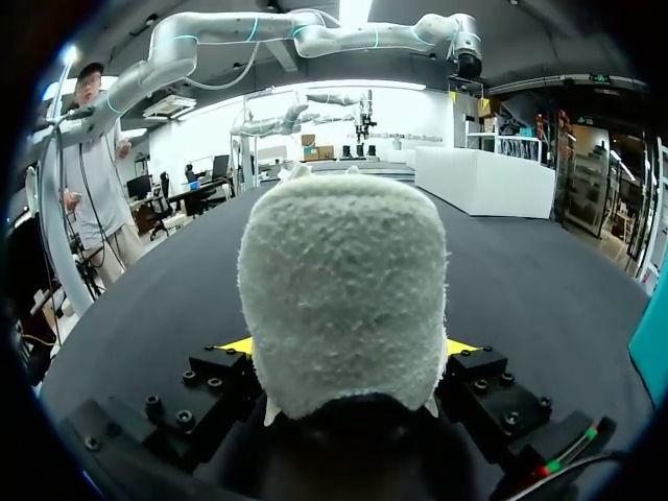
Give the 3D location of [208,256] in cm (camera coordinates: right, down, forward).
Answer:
(-20.7, -0.1, 27.4)

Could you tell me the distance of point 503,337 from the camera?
0.428 feet

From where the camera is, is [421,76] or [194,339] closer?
[194,339]

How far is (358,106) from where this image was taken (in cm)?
140.9

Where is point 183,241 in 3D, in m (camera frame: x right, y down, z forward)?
(-0.325, -0.030, 0.338)

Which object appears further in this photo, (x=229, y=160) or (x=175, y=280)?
(x=229, y=160)

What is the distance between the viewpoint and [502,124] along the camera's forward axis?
8.371 ft

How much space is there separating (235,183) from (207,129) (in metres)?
3.64

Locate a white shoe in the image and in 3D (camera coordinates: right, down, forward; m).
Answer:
[344,304], at (-0.001, 0.012, 0.056)

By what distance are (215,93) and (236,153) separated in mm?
3685

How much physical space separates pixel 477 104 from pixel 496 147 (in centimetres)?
178.9

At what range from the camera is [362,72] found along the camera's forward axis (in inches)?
135.71

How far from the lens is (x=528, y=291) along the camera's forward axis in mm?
175

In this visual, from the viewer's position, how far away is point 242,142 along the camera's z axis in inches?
65.73

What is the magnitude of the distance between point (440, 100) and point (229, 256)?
18.030ft

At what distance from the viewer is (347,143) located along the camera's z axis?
3968mm

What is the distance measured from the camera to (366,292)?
0.06m

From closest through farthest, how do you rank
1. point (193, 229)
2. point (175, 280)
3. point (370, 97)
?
point (175, 280), point (193, 229), point (370, 97)
